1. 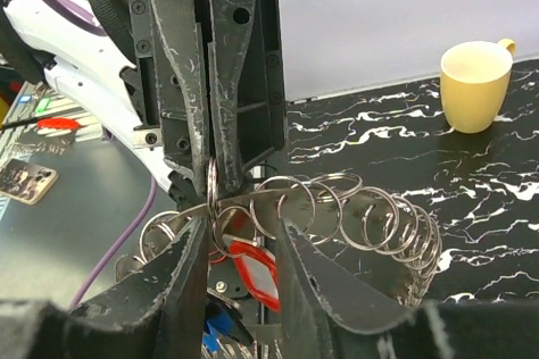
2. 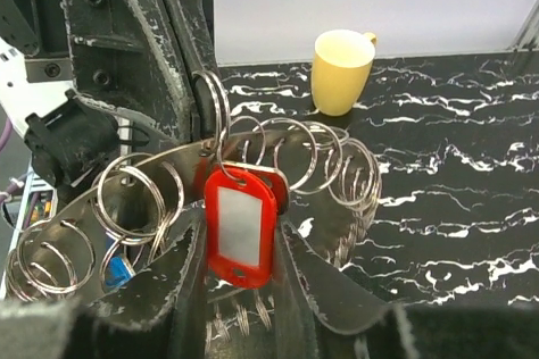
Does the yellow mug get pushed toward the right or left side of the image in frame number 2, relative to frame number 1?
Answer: left
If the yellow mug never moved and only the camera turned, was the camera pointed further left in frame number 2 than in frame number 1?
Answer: no
